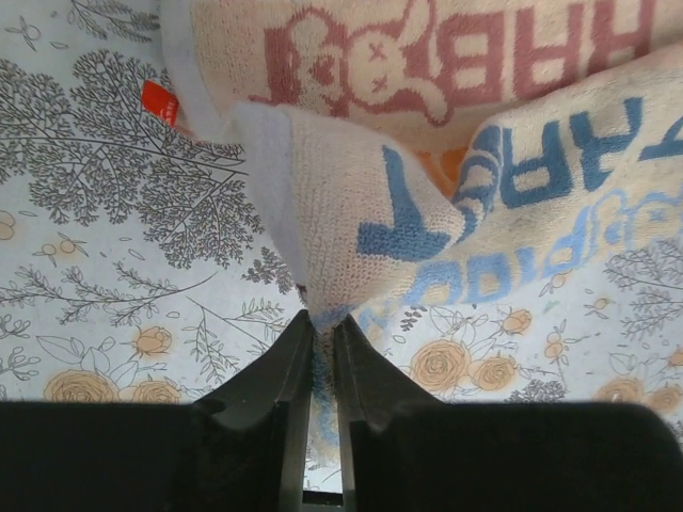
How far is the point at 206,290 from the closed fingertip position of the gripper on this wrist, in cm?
12.0

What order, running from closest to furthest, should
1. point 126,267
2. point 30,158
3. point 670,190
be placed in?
point 30,158, point 126,267, point 670,190

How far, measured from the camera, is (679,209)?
0.275 m

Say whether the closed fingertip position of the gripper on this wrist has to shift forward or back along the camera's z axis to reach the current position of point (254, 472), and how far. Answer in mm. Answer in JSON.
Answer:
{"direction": "back", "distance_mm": 98}

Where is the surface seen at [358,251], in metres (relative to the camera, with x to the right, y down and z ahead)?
(0.005, -0.001, 0.144)

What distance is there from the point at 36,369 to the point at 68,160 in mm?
121

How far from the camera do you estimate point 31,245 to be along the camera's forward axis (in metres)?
0.224

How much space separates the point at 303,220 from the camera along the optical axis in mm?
140

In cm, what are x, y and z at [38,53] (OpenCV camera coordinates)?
(-13.2, -8.8, 19.5)

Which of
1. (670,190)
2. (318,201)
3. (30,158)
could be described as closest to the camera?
(318,201)

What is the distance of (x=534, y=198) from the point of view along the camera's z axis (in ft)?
0.824

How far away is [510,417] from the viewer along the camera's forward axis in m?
0.034

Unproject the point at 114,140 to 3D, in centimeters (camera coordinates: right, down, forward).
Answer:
(-10.7, -5.5, 21.3)

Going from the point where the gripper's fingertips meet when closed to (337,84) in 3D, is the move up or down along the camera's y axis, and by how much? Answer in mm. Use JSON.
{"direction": "up", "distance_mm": 103}

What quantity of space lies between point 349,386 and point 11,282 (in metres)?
0.222

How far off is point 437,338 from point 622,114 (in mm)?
159

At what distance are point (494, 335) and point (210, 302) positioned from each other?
6.94 inches

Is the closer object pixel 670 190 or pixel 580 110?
pixel 580 110

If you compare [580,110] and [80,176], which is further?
[580,110]

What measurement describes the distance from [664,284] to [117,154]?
33.6 centimetres

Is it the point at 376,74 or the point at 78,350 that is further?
the point at 78,350

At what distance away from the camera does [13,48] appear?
193mm

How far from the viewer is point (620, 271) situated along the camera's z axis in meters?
0.292

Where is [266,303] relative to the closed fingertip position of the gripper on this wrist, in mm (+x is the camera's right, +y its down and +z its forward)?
(-37, 6, 108)

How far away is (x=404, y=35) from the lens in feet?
0.708

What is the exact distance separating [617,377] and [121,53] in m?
0.364

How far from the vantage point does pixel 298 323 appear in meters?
0.128
